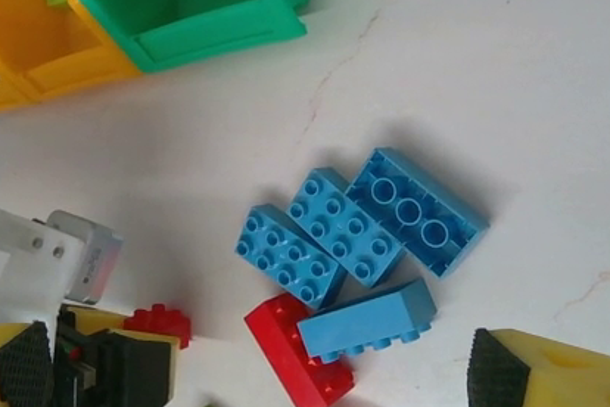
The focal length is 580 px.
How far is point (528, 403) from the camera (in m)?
0.075
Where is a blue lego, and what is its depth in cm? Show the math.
Pixel: (332, 218)
Opposite edges: (303, 183), (391, 271)
Apparent size = √((391 − 303)² + (271 − 183)²) = 124 px
Actual size ≈ 6.4 cm
Depth = focal length × actual size ÷ apparent size = 580 × 6.4 ÷ 124 = 29.9 cm
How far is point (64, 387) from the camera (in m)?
0.291
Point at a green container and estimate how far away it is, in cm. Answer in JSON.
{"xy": [161, 28], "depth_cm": 34.5}
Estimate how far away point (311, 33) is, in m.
0.337
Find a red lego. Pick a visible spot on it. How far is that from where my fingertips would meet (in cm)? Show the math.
Where the fingertips would meet: pixel (260, 353), depth ≈ 9.4 cm
Red lego: pixel (311, 382), depth ≈ 30.2 cm
Ahead = object depth − fingertip depth = 30.2 − 9.4 = 20.8 cm
Right of the fingertips ≈ 3.0 cm
Down from the fingertips ≈ 9.0 cm
Distance = √(ahead² + right² + down²) = √(20.8² + 3.0² + 9.0²) = 22.9 cm
